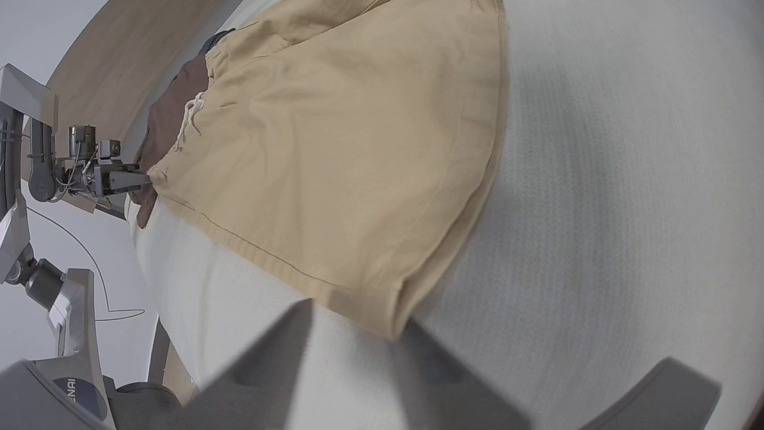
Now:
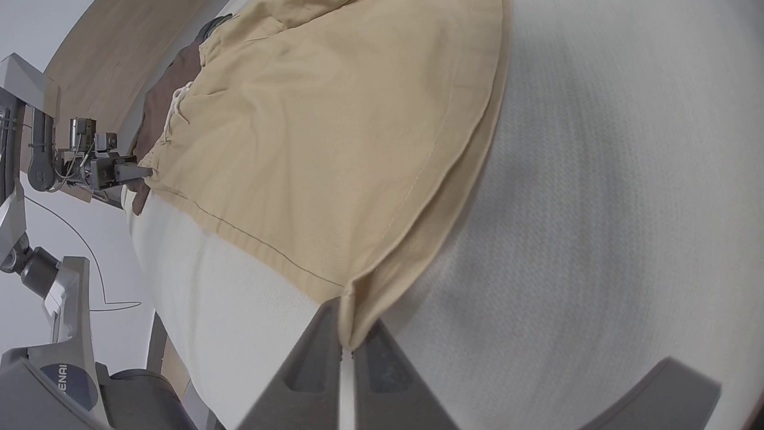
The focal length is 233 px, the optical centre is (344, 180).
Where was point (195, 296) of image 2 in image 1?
[204, 313]
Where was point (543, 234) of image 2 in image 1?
[538, 263]
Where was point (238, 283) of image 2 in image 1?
[247, 302]
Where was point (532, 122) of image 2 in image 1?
[531, 154]
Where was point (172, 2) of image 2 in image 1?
[175, 15]
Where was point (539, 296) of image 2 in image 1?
[533, 320]
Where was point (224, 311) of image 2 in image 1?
[234, 328]
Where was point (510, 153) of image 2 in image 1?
[509, 185]
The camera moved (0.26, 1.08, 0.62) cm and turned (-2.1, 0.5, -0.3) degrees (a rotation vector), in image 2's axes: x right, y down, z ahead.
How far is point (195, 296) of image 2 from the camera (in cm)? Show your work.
Match in image 1: (204, 313)
Lens distortion: too large to triangulate
Depth by eye ≈ 17.5 cm
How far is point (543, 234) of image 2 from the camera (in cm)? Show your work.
Match in image 1: (538, 263)
Lens distortion: too large to triangulate
Depth by eye ≈ 7.0 cm
